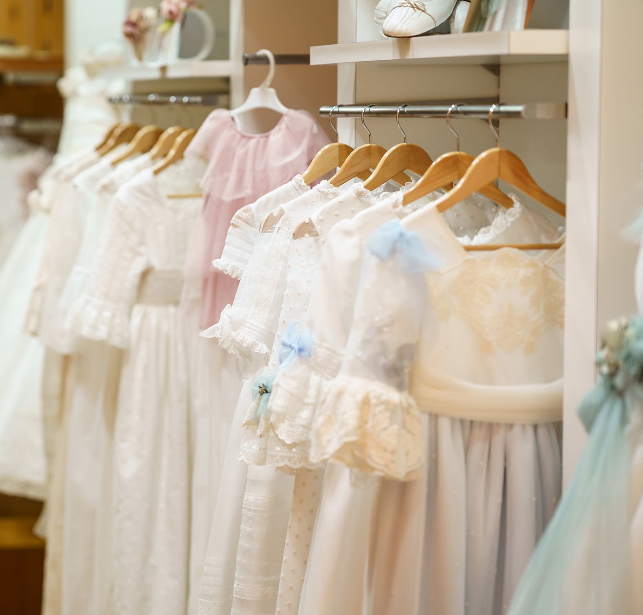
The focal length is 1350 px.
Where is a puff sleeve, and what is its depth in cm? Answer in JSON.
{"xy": [113, 278], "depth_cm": 275.0}
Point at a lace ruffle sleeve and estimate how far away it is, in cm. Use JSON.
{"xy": [379, 365], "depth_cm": 188.9}
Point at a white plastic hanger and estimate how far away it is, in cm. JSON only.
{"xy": [262, 93], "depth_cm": 263.6}
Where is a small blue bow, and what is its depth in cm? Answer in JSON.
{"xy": [402, 247], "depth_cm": 188.8}
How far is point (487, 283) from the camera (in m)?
1.961
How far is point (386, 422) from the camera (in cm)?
185.1
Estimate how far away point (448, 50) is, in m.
2.011
